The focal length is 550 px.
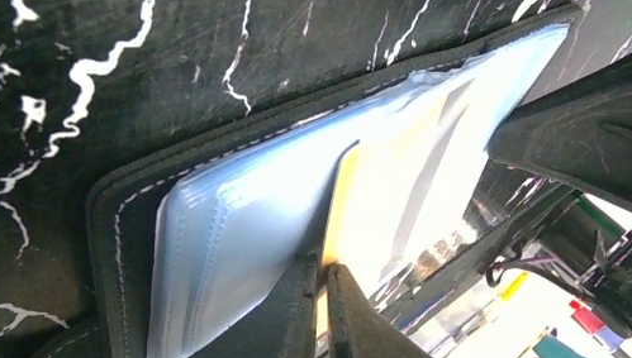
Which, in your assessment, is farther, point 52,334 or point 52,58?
point 52,334

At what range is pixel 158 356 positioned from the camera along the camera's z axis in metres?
0.12

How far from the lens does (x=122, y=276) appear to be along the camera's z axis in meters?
0.10

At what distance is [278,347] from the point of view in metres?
0.09

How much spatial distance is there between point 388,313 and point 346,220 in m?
0.23

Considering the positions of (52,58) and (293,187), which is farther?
(293,187)

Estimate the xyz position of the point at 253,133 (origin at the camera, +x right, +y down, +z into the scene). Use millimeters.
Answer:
(-11, -8, 98)

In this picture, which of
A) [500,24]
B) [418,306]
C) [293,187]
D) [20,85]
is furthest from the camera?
[418,306]

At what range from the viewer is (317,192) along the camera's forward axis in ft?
0.40

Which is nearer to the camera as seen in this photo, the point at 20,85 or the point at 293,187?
the point at 20,85

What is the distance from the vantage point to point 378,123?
0.12 m

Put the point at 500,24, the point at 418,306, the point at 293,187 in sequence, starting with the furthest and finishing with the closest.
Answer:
the point at 418,306
the point at 500,24
the point at 293,187

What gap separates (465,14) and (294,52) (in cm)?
5.3

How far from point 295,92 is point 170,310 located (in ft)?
0.17

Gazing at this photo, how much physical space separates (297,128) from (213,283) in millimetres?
39

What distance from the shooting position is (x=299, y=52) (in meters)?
0.10

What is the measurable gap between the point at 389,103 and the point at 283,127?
0.092 ft

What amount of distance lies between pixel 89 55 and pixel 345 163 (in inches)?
2.54

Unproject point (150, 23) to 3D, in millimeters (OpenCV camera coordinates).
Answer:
(-21, -20, 70)

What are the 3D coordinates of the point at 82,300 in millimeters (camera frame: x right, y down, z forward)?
(-44, 23, 103)

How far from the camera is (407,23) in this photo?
0.369 ft

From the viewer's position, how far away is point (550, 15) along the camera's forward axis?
0.16 meters

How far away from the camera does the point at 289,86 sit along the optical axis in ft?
0.33
